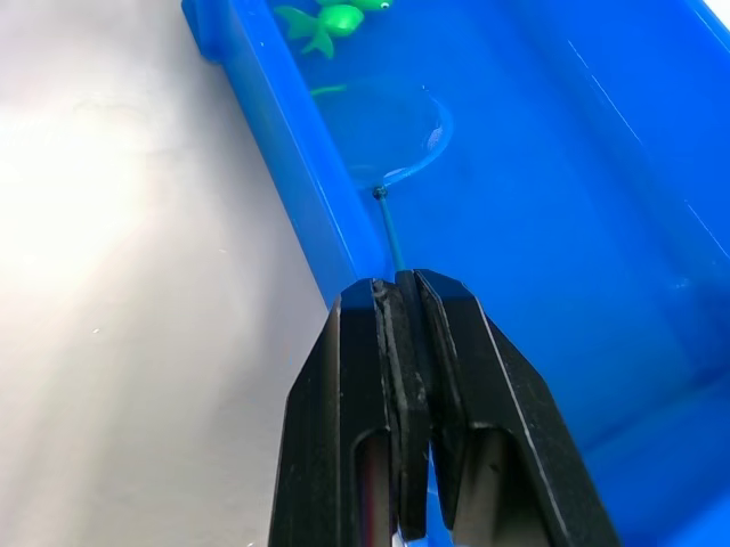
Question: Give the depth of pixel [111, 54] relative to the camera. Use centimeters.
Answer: 20.7cm

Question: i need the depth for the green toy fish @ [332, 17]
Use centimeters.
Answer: 19.3cm

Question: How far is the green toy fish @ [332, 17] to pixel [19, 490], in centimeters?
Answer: 20.7cm

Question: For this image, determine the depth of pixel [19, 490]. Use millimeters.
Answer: 137mm

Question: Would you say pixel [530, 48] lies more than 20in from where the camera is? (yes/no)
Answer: No

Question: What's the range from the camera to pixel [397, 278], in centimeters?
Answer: 8.7cm

